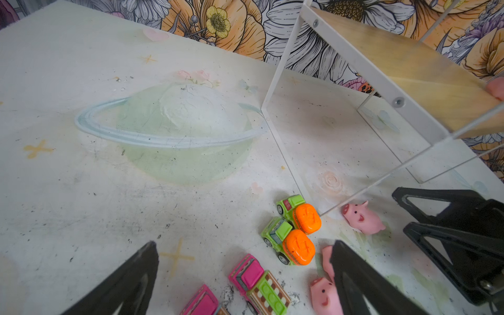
Input: Forward gap along the approach axis between gripper tips and the pink car near column 245, row 274 (centimeters)? Answer in JSON.
Output: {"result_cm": 3.2}
Input: Does the direction the gripper faces take it within 3 centimeters of the pink car near column 245, row 274? Answer in JSON.
Output: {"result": false}
